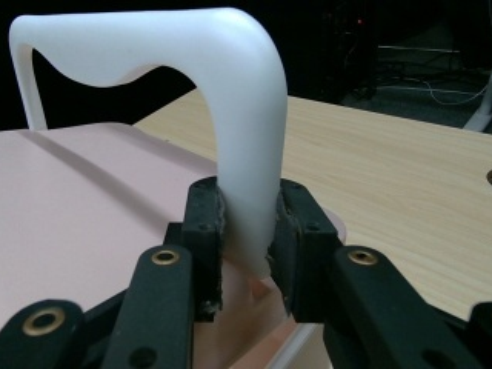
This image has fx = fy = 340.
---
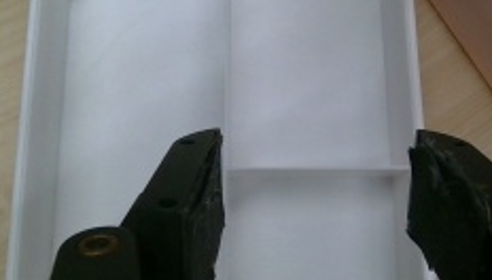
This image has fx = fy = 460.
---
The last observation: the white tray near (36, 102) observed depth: 19.1 centimeters
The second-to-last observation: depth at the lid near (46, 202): 15.4 centimeters
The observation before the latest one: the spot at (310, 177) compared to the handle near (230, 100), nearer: The handle near (230, 100)
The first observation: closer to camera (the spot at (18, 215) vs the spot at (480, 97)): The spot at (18, 215)
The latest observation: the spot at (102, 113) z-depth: 21.0 centimeters
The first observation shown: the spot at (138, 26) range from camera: 8.8 centimeters
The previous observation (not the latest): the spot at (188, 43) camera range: 8.0 centimeters
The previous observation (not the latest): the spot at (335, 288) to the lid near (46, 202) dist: 14.2 centimeters
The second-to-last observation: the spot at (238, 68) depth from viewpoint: 7.8 centimeters
